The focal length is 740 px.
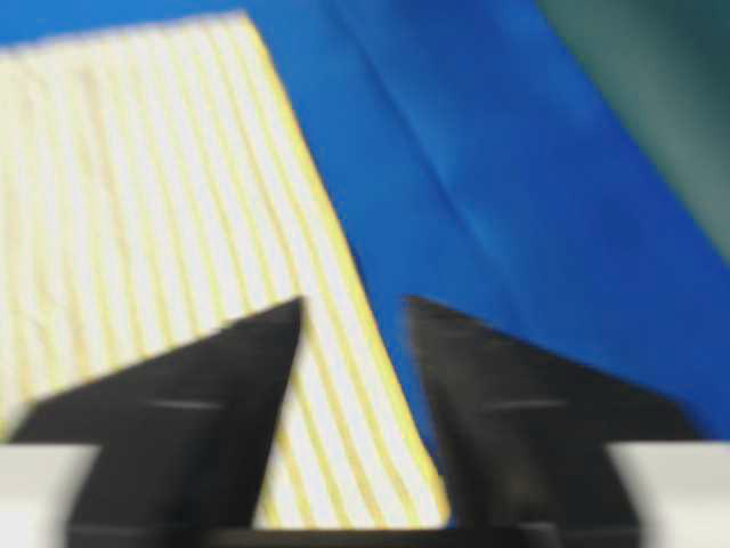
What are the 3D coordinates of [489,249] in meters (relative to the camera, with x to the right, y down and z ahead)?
(0.068, -0.019, 0.391)

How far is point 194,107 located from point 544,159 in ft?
0.72

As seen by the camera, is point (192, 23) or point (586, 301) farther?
point (192, 23)

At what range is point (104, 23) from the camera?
527mm

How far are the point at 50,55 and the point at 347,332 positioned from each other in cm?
30.9

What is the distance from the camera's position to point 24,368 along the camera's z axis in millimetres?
367

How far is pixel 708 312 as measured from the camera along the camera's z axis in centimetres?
36.1

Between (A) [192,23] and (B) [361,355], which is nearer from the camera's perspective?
(B) [361,355]

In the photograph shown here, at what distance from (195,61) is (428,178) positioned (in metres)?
0.19

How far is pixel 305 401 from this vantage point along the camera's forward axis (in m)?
0.35

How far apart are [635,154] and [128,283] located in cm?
29.3

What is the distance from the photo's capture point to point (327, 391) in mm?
350

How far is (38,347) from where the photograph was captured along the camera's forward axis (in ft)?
1.23

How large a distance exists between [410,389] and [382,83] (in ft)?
0.72

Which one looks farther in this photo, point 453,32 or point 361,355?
point 453,32

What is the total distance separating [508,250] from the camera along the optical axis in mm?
390

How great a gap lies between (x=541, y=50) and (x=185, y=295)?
280 mm

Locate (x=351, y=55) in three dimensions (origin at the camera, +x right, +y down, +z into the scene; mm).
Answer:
(-6, -152, 490)

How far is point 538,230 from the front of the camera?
398mm

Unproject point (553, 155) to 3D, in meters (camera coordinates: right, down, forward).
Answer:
(0.112, -0.074, 0.429)

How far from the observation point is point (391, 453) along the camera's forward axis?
33.0 cm
